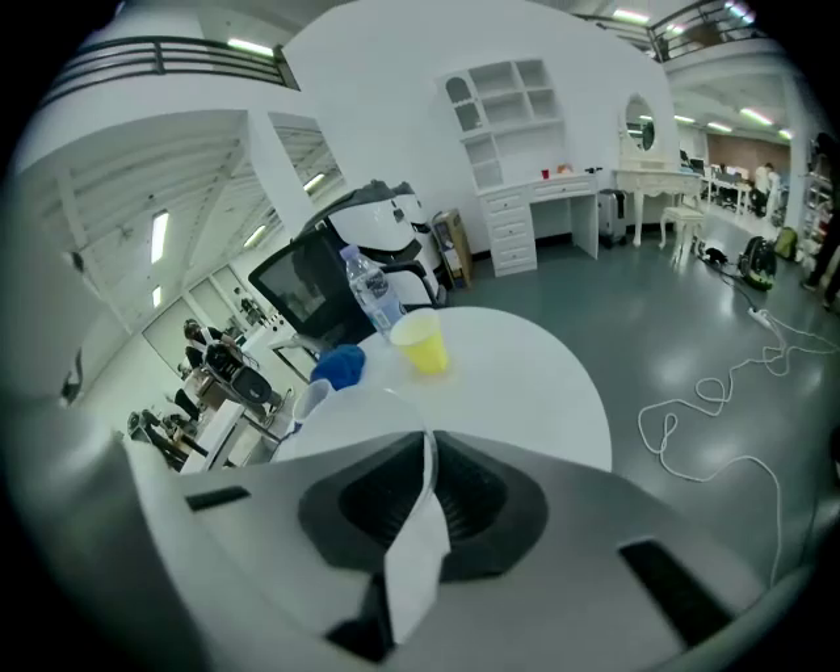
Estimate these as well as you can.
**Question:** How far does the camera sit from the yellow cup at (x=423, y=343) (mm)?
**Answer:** 248mm

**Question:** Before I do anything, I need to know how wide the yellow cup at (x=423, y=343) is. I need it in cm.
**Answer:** 5.9cm

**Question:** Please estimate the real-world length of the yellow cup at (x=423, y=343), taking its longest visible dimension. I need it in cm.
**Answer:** 9.0cm

